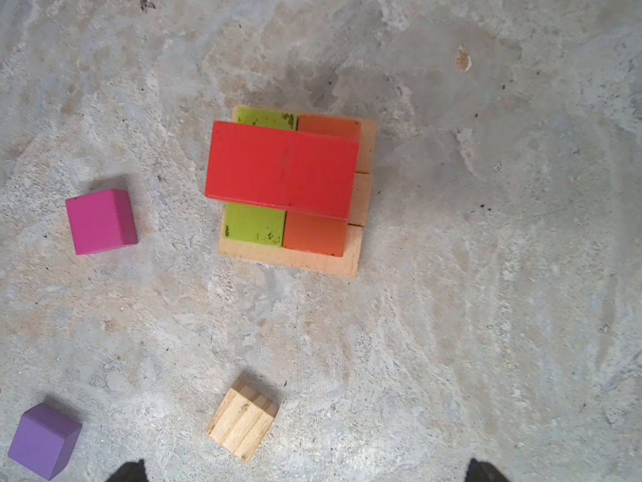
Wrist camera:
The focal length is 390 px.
Operator: Sliding the orange block at pixel (314, 233) toward the magenta cube at pixel (101, 218)? Push it right or left, as the camera sees it?
Robot: left
Operator: Shove the green block at pixel (252, 224) toward the magenta cube at pixel (101, 218): does it go right or left in this picture?
Robot: left
